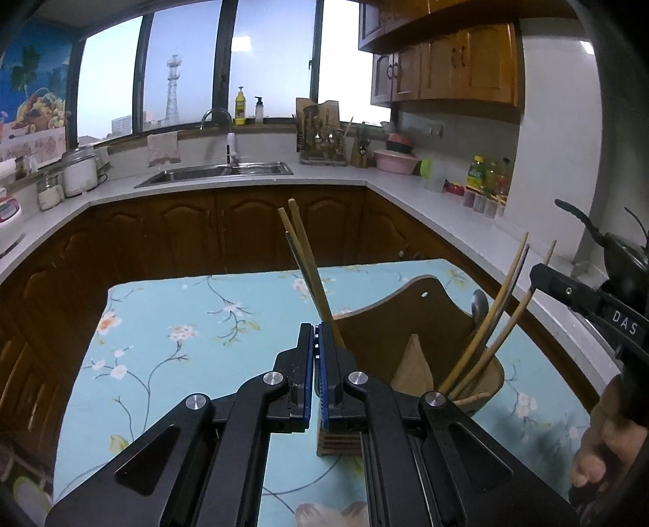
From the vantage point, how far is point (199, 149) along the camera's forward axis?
1361 millimetres

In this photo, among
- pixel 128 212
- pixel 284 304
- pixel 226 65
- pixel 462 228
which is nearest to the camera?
pixel 284 304

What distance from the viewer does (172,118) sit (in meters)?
1.336

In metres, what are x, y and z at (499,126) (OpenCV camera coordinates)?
(0.889, -0.665, 0.794)

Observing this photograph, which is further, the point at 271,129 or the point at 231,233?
the point at 271,129

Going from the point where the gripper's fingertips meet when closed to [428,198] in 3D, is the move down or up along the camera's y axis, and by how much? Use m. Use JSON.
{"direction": "up", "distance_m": 0.319}

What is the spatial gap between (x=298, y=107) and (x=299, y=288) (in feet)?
4.213

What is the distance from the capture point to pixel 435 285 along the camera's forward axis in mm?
172

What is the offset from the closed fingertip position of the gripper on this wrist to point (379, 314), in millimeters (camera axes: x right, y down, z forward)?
(51, 2, 53)

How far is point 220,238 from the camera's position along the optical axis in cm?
113.9

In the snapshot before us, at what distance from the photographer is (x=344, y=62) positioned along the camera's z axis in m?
1.369

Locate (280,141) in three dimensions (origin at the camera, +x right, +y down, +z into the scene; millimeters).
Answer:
(-201, -798, 1449)

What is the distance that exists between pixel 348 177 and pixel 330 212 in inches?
7.77

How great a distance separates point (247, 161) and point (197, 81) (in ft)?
2.484

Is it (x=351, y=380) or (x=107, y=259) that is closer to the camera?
(x=351, y=380)

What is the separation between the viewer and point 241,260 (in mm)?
1224

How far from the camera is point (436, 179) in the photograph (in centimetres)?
106.2

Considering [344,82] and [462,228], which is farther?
[344,82]

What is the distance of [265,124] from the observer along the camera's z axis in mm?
1406

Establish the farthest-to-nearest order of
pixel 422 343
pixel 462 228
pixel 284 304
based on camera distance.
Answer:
pixel 462 228 > pixel 284 304 > pixel 422 343

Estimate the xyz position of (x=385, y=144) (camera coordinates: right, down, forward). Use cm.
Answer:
(50.8, -85.4, 155.4)

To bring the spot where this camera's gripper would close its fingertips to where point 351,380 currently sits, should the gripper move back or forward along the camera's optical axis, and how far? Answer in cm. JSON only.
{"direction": "back", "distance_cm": 5.3}

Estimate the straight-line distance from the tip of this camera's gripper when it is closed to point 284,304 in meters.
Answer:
0.287

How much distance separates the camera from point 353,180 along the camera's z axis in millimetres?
1137

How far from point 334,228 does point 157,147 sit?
1.249 metres

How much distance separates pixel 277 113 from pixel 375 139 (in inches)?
27.74

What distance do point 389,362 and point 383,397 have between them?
0.486 feet
